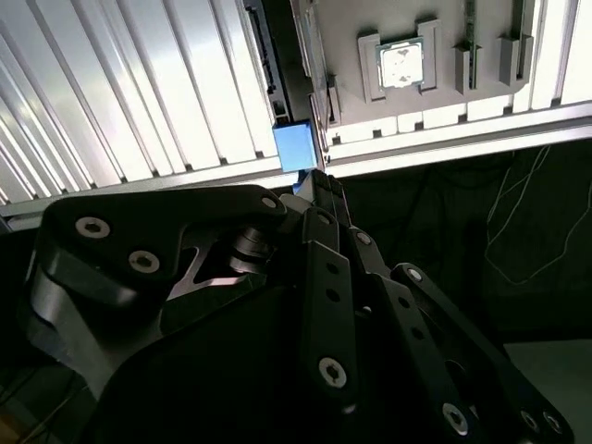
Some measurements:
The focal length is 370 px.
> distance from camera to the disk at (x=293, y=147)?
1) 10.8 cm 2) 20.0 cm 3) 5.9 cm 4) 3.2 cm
2) 20.0 cm
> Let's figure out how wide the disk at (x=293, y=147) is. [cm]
2.0 cm
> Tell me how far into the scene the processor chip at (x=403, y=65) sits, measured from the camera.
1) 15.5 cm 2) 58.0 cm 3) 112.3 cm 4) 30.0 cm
4) 30.0 cm
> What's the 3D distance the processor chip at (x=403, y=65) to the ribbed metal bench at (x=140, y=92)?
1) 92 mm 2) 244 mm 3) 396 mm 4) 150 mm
2) 244 mm
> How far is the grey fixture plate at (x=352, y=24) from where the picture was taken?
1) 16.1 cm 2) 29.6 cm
2) 29.6 cm
